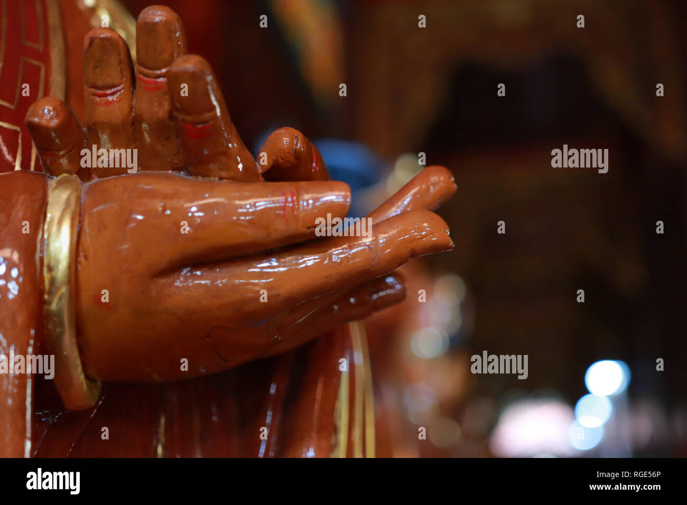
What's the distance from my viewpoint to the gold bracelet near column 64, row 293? 33.2cm
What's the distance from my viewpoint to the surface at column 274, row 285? 34.0cm
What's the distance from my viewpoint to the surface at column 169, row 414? 40.1cm
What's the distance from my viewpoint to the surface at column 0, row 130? 38.9cm
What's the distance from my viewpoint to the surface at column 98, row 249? 33.8cm
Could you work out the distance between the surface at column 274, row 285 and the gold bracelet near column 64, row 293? 7.2cm
